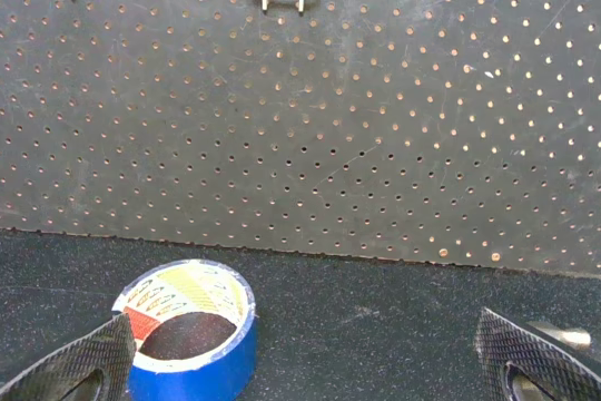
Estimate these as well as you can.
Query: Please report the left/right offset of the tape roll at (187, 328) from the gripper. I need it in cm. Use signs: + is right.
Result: -9.2
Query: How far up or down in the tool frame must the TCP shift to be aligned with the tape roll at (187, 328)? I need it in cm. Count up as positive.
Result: -14.0
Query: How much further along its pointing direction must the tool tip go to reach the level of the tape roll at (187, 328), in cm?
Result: 12.4
